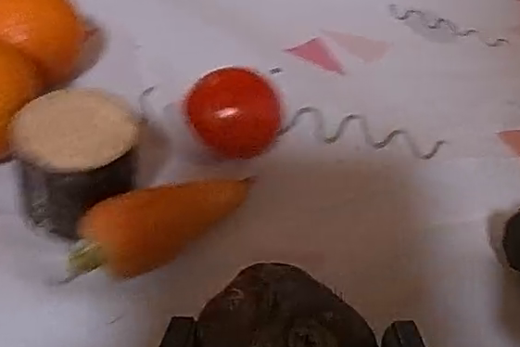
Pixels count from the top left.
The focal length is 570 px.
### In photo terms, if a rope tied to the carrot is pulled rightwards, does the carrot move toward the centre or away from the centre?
toward the centre

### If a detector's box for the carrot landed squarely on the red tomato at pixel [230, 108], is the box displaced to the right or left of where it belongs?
right

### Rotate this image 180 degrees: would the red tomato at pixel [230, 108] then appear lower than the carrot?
yes

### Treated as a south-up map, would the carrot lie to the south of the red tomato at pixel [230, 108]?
no

